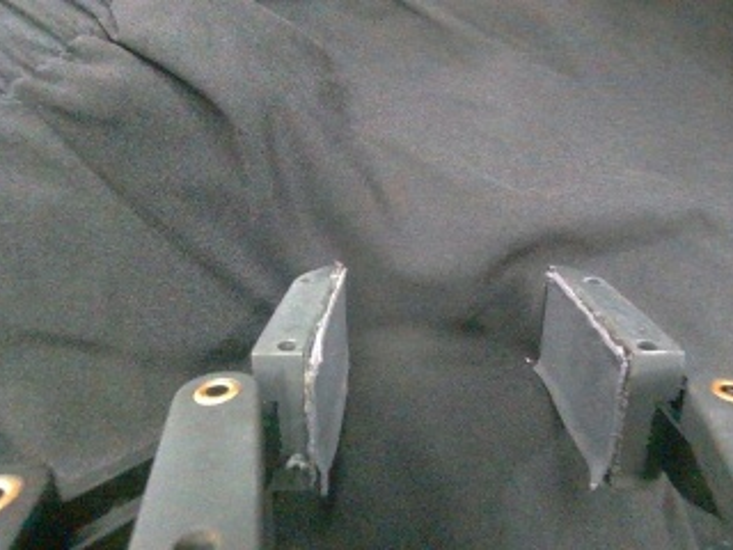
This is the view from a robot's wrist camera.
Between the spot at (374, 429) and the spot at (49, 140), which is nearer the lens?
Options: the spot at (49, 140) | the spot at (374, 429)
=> the spot at (374, 429)
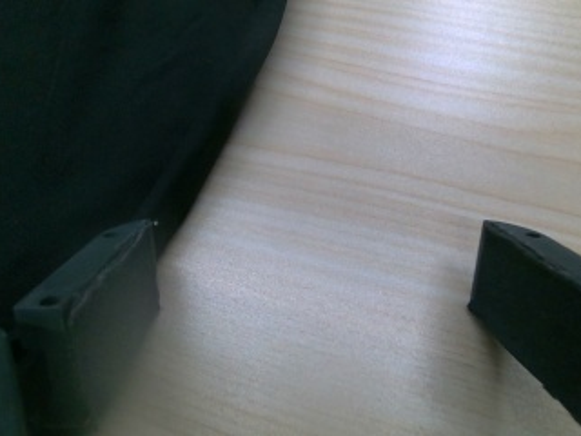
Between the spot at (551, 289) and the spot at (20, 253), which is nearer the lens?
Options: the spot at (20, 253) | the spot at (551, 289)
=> the spot at (551, 289)
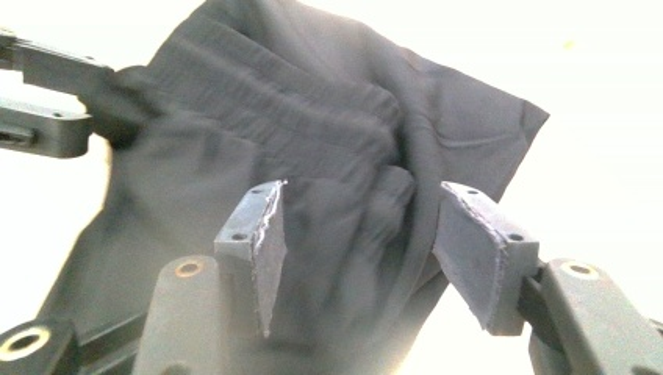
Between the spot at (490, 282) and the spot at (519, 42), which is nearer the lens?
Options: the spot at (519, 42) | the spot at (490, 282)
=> the spot at (490, 282)
